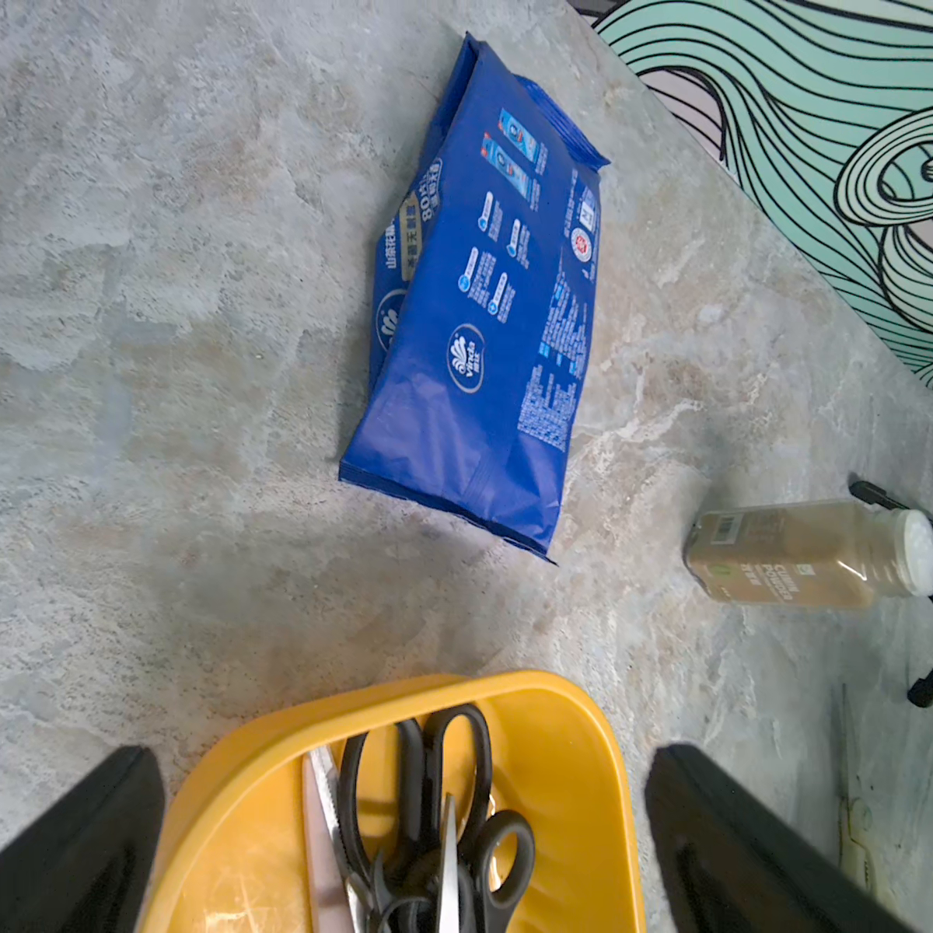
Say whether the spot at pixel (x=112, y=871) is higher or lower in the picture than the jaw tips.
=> lower
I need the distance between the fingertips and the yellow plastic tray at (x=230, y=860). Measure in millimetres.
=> 129
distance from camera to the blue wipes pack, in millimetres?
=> 228
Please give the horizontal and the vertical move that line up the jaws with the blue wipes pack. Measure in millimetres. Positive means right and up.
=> [+35, +60]
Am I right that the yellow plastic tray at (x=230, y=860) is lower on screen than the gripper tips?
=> yes
